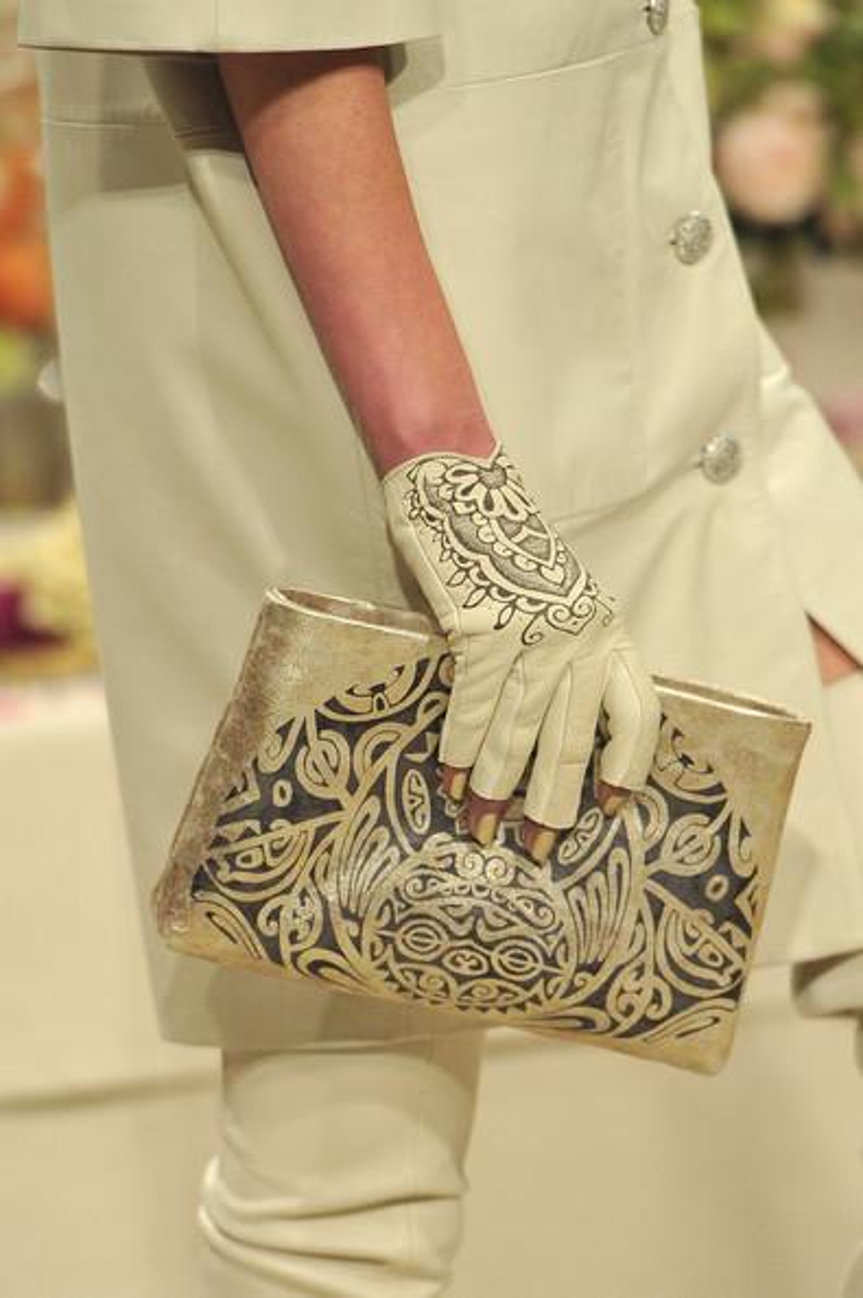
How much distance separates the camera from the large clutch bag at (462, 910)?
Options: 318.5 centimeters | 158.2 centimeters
158.2 centimeters
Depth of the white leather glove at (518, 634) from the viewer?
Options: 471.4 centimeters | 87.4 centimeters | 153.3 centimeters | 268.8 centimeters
153.3 centimeters
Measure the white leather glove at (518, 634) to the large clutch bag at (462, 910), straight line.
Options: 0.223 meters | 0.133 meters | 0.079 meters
0.133 meters
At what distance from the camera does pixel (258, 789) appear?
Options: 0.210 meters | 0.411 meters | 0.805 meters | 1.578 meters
1.578 meters
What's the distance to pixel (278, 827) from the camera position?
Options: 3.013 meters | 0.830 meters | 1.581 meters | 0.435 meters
1.581 meters
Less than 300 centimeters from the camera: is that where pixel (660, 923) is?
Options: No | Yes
Yes
